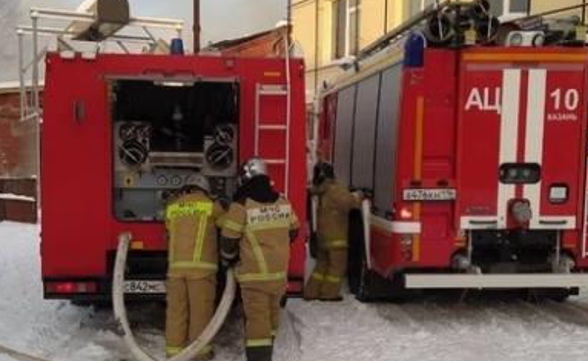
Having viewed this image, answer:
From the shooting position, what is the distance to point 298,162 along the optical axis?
603 centimetres

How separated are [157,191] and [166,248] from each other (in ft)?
2.37

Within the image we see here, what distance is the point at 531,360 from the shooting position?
5.58 meters

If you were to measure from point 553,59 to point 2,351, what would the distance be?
5000mm

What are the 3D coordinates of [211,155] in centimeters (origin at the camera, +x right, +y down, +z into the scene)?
(-74, -22, 661)

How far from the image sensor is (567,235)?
21.5ft

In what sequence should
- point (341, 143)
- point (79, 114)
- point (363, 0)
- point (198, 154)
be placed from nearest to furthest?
point (79, 114), point (198, 154), point (341, 143), point (363, 0)

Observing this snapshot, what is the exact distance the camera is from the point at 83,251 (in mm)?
5810

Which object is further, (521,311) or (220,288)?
(521,311)

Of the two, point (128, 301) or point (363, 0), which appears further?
point (363, 0)

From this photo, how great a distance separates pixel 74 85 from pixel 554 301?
16.6 ft

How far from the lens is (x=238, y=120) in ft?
20.2

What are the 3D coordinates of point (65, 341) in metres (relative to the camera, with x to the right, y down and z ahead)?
(-1.87, 1.32, 5.95)

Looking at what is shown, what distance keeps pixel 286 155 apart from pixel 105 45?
265 cm

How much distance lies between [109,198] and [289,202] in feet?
4.71

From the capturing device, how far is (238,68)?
600 centimetres

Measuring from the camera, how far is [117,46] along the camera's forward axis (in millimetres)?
8034

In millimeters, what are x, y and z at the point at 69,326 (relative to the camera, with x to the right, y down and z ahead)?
(-1984, 1292, 6462)

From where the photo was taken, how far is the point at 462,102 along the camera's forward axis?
253 inches

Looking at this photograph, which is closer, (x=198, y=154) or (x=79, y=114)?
(x=79, y=114)

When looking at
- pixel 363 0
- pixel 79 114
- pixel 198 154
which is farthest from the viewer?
pixel 363 0

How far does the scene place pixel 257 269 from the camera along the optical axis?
5.11 meters

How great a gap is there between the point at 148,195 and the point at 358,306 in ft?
7.66
